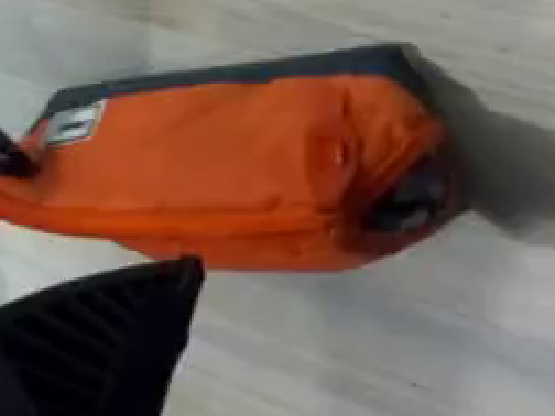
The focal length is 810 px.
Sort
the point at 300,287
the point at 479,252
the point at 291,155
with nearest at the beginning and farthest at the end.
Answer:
the point at 291,155, the point at 479,252, the point at 300,287

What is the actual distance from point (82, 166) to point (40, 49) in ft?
0.418

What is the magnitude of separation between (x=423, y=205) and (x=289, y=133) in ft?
0.183

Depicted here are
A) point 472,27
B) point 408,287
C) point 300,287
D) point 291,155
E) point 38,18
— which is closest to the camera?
point 291,155

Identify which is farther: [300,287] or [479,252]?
[300,287]

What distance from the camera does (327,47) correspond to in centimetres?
34.9

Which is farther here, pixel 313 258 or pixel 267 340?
pixel 267 340

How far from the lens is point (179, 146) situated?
31.9 cm

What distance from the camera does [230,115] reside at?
314 mm

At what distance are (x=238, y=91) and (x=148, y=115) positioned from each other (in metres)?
0.045

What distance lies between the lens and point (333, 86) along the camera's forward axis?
296 mm

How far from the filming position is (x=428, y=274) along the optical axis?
352 millimetres

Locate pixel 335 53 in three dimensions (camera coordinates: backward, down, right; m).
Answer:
(-0.333, -0.064, 0.024)

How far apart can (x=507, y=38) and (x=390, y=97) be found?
0.058 m

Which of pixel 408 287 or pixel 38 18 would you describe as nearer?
pixel 408 287

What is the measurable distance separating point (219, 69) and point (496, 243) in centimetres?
14.9

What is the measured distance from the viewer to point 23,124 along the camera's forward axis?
0.472 meters

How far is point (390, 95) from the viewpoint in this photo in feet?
0.937

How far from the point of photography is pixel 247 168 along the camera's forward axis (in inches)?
11.36

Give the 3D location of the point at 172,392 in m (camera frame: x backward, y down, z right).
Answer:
(-0.467, 0.105, -0.058)

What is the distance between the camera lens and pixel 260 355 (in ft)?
1.383

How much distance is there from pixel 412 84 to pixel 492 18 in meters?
0.040

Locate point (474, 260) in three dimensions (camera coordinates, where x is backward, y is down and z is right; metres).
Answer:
(-0.338, 0.023, 0.084)
